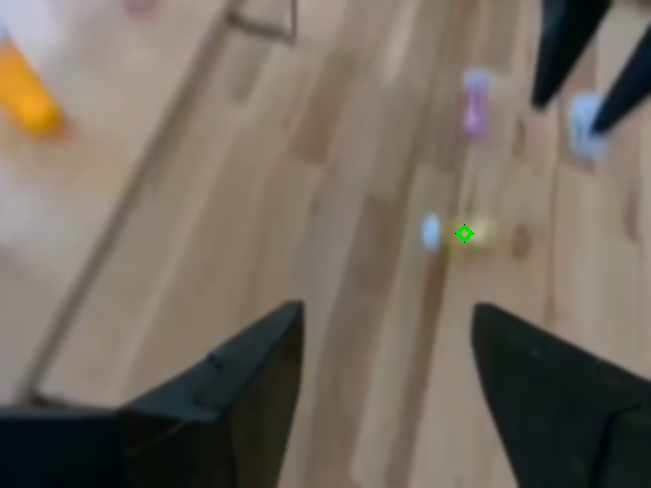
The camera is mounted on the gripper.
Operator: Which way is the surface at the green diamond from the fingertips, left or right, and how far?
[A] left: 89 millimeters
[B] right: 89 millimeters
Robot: B
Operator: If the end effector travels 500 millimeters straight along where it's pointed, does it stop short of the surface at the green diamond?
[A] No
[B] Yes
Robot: A
